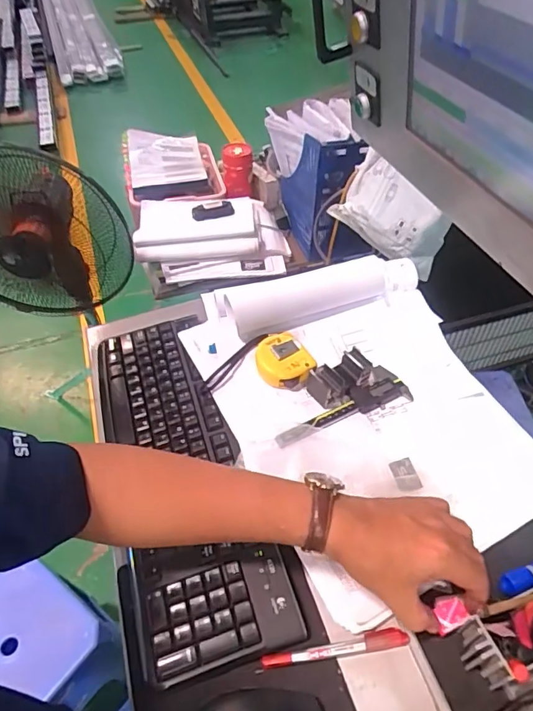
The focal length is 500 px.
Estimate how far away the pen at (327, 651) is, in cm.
44.6
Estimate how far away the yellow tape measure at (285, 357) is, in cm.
63.0
